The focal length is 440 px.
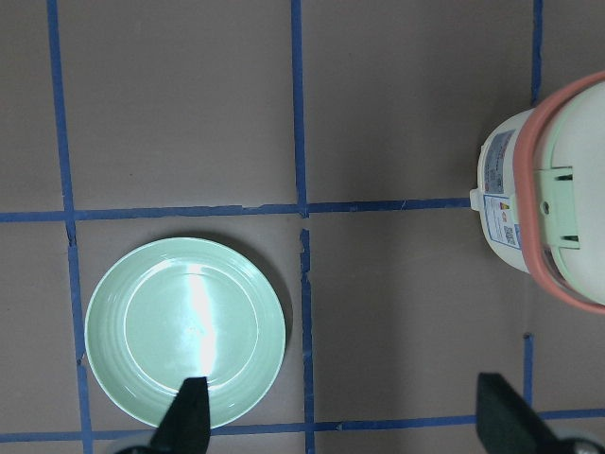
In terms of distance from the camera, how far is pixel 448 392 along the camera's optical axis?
0.486 metres

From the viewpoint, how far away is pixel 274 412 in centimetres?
48.2

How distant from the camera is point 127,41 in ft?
1.440

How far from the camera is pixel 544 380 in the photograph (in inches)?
19.20

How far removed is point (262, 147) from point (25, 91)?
0.804 feet

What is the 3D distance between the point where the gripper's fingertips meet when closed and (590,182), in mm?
231

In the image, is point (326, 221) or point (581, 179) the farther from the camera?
point (326, 221)

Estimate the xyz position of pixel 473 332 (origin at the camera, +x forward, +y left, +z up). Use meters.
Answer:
(0.480, -0.183, -0.117)

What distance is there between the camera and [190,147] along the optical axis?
0.451m

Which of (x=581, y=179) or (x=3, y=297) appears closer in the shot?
(x=581, y=179)

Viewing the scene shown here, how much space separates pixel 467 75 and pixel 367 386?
1.143ft

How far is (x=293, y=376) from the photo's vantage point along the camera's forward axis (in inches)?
18.87

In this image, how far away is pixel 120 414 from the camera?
18.82 inches

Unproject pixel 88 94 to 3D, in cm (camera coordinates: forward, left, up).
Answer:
(44.3, 22.2, 13.4)

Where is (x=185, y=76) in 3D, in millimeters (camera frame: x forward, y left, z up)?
(444, 123, 152)

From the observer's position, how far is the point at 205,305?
18.32 inches

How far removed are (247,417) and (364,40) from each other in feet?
1.381

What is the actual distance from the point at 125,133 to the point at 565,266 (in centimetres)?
41.4

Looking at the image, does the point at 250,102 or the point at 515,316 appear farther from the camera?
the point at 515,316

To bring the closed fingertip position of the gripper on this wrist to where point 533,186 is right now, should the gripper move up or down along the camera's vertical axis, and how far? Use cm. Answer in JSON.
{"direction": "up", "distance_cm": 8.7}

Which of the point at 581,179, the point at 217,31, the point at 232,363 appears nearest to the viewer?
the point at 581,179

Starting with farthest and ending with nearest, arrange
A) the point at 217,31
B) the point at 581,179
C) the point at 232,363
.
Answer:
the point at 232,363, the point at 217,31, the point at 581,179

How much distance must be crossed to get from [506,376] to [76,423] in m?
0.478

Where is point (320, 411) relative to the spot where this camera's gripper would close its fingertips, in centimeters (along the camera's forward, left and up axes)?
(32.3, -0.4, -14.7)

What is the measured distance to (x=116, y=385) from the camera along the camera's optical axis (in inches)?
18.23

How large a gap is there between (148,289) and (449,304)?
32.3 cm

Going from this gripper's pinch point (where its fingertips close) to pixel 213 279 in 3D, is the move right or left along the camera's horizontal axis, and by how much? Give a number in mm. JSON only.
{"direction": "left", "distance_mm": 111}
